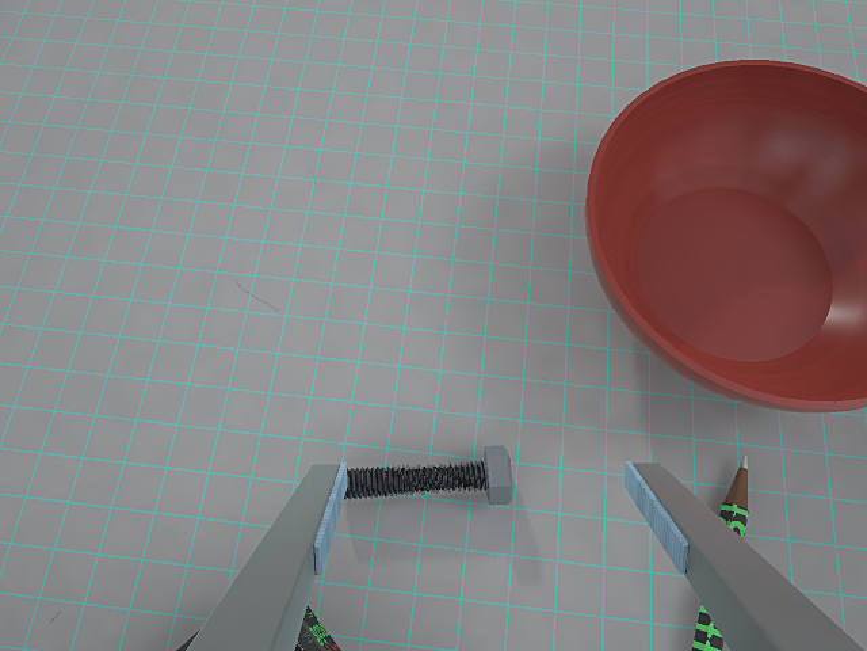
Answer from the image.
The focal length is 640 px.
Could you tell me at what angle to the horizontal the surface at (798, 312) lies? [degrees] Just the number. 0
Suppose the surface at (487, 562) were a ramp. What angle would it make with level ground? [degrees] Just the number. 0
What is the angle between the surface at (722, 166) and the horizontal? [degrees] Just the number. 43
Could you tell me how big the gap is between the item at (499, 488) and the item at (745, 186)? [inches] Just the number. 2
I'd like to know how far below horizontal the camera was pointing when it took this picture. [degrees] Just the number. 69
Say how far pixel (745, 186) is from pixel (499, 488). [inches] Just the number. 6
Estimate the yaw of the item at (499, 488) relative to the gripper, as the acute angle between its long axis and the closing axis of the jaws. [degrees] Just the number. 3
